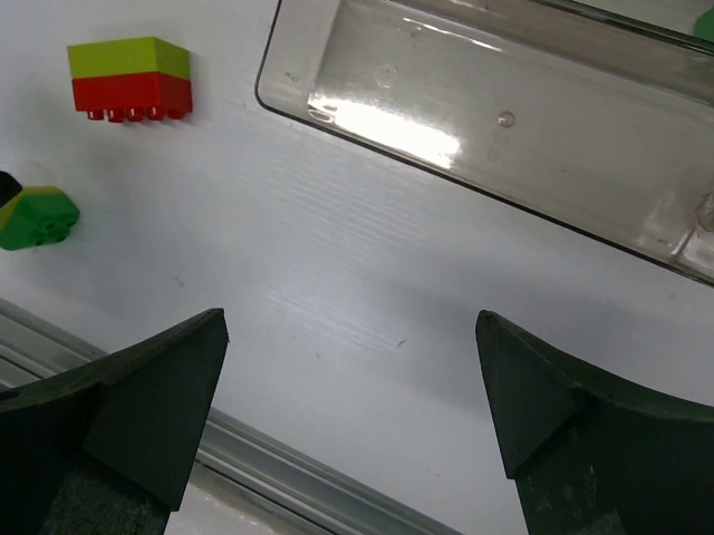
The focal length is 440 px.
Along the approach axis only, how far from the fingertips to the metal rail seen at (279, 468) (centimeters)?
~1.0 centimeters
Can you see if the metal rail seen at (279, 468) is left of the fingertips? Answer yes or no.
Yes
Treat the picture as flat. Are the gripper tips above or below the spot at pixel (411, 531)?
Above
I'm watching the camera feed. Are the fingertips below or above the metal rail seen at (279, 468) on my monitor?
Above
